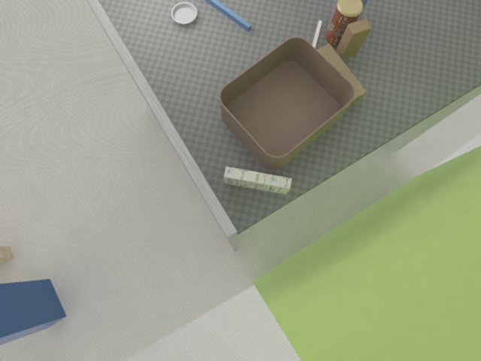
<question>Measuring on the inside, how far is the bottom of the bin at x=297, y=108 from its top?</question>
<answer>10cm</answer>
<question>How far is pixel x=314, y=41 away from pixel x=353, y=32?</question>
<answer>14cm</answer>
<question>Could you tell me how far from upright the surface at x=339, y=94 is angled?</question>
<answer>0°</answer>
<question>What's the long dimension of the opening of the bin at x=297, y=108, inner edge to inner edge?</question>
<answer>27cm</answer>
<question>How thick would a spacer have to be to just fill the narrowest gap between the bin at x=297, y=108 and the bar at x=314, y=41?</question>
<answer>4cm</answer>
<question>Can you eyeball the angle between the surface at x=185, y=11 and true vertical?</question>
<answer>88°</answer>
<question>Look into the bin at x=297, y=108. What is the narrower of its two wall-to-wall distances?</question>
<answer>22cm</answer>
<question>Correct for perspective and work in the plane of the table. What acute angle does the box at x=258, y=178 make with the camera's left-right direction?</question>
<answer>10°</answer>
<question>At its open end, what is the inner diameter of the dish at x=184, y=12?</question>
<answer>7cm</answer>
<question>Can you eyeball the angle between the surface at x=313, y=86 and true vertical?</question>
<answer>90°</answer>
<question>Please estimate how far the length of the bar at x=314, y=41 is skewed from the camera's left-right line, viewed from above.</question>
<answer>74°</answer>
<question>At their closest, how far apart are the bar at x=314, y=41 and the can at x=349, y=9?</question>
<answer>2cm</answer>
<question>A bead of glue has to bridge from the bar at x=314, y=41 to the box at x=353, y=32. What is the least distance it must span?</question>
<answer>6cm</answer>
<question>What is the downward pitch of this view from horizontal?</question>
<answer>76°</answer>
